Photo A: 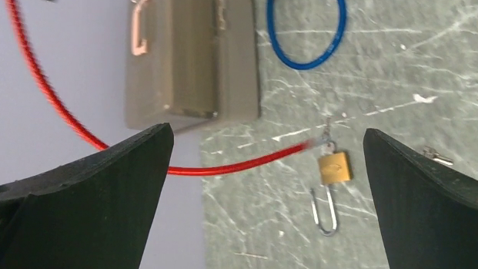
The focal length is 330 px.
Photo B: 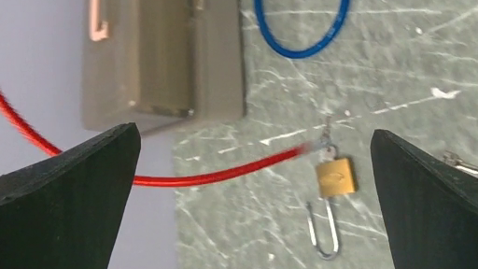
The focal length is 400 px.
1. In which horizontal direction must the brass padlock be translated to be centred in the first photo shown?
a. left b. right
a. left
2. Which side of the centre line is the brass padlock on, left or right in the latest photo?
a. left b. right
b. right
